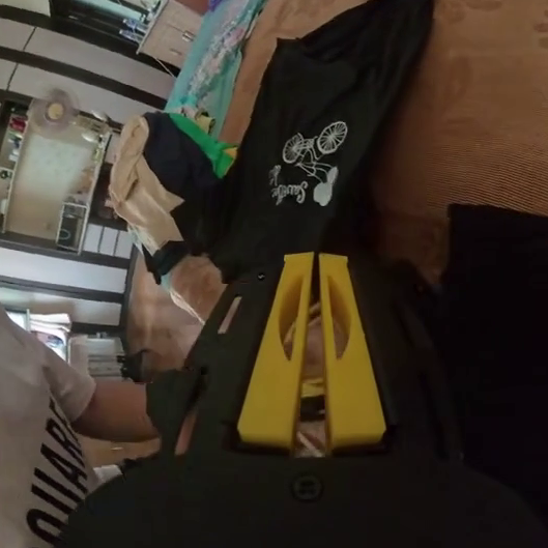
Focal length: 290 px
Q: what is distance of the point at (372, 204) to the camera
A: 55.5 cm.
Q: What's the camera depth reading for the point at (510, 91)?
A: The camera is 32.2 cm from the point at (510, 91).
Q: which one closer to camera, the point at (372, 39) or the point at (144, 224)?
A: The point at (372, 39) sits closer.
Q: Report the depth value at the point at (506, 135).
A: 33.1 cm or so.
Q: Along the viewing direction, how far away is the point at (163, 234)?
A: Its depth is about 115.4 cm.
